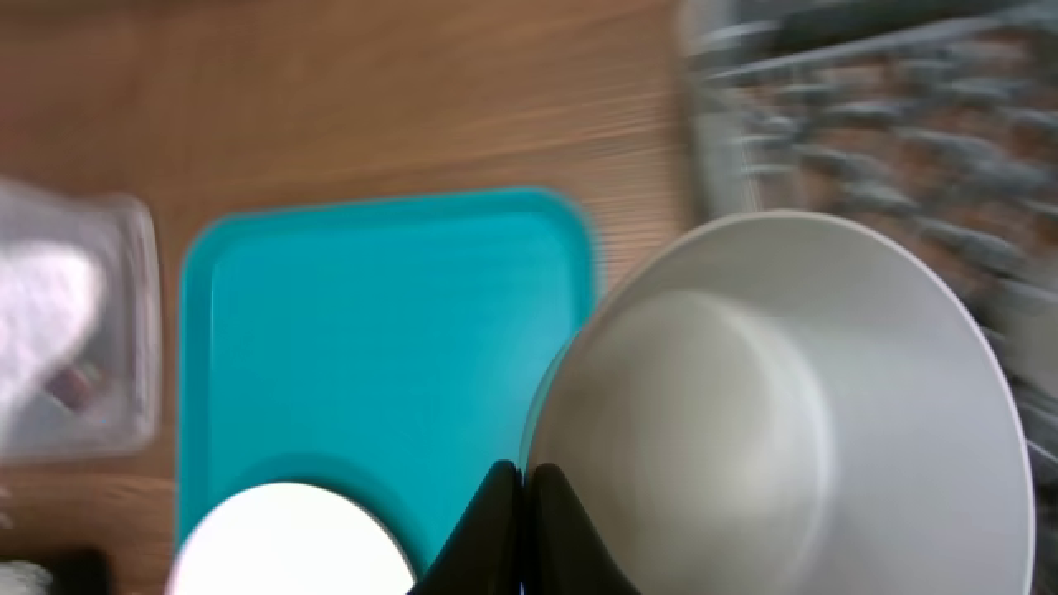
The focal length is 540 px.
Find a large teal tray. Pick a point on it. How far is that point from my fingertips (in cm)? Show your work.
Where the fingertips would meet: at (523, 492), depth: about 9.5 cm
Large teal tray: at (384, 314), depth: about 37.1 cm
Ahead = object depth - fingertip depth = 37.1 - 9.5 = 27.6 cm
Right of the fingertips: about -9.6 cm
Down from the fingertips: about -2.1 cm
Distance = sqrt(ahead^2 + right^2 + down^2) = sqrt(27.6^2 + (-9.6)^2 + (-2.1)^2) = 29.3 cm
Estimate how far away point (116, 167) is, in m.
0.432
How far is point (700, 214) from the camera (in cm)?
33.4
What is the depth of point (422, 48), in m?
0.384
